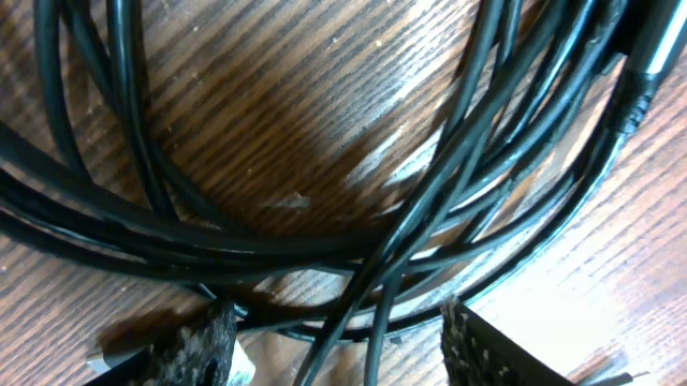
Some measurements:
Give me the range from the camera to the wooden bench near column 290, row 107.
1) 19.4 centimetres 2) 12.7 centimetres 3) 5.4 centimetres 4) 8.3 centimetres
4)
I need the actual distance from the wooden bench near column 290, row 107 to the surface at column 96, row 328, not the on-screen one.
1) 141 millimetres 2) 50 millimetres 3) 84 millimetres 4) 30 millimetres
3)
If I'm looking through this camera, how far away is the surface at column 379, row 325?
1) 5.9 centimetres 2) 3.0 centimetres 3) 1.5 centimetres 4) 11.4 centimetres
4)
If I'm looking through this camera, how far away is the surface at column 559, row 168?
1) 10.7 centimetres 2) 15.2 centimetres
1)
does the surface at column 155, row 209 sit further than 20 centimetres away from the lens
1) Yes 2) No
2)
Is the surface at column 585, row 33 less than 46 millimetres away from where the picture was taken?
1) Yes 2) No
2)
